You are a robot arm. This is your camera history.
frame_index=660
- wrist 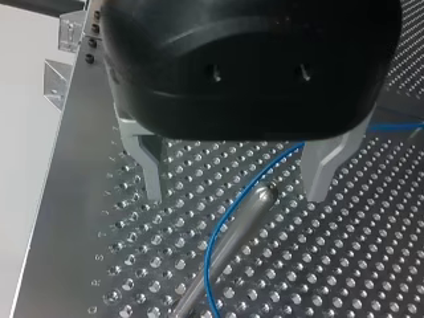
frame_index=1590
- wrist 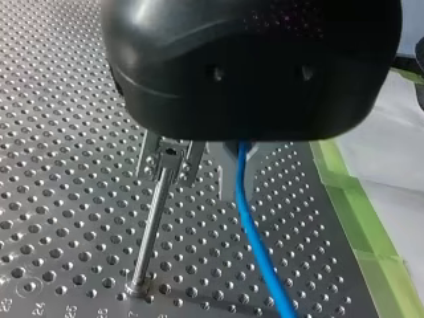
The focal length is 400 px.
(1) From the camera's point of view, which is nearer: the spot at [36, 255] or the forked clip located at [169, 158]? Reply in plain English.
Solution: Between the spot at [36, 255] and the forked clip located at [169, 158], the one more in the foreground is the forked clip located at [169, 158].
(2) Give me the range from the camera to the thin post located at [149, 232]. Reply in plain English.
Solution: The range from the camera to the thin post located at [149, 232] is 9.7 inches.
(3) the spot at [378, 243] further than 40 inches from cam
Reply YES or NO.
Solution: NO
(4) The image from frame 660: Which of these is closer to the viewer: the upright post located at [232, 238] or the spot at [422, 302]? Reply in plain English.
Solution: Of the upright post located at [232, 238] and the spot at [422, 302], the shallower in depth is the upright post located at [232, 238].
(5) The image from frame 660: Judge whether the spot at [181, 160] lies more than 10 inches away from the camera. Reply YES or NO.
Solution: YES
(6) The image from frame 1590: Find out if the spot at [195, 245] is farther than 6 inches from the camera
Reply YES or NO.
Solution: YES
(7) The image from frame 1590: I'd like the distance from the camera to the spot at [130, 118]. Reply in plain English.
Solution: The spot at [130, 118] is at a depth of 17.7 inches.
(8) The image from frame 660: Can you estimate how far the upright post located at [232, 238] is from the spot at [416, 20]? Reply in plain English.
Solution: The direct distance between the spot at [416, 20] and the upright post located at [232, 238] works out to 34.2 inches.
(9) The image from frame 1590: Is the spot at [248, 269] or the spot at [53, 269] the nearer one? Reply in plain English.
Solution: In the comparison between the spot at [248, 269] and the spot at [53, 269], the closer to the camera is the spot at [53, 269].
